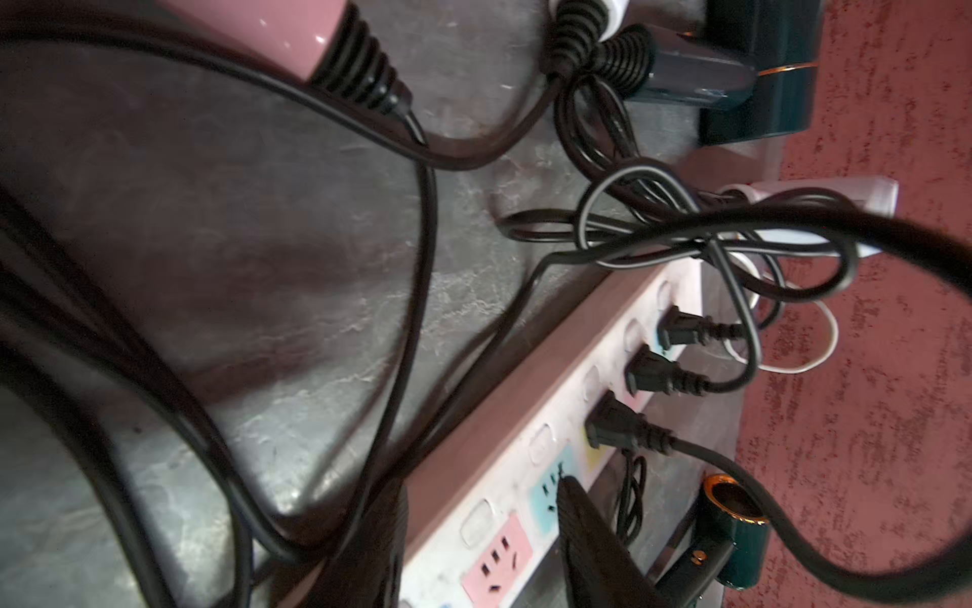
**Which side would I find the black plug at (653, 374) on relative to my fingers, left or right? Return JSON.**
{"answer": "right"}

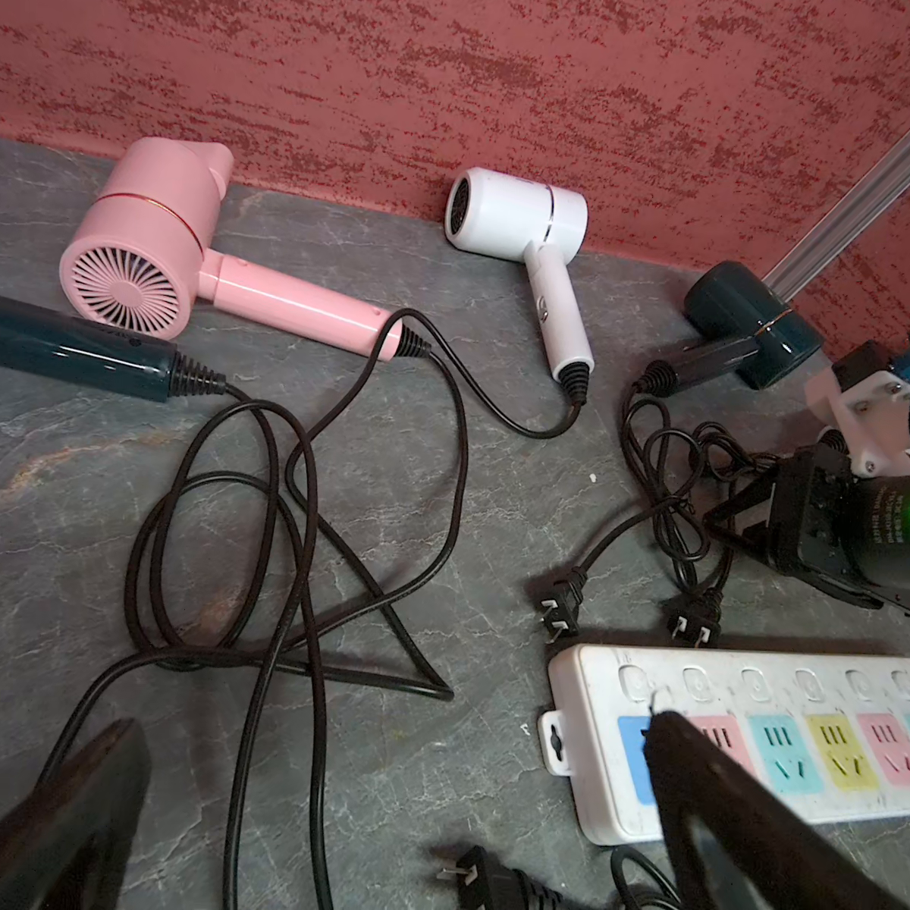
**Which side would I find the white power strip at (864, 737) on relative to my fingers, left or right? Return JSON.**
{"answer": "right"}

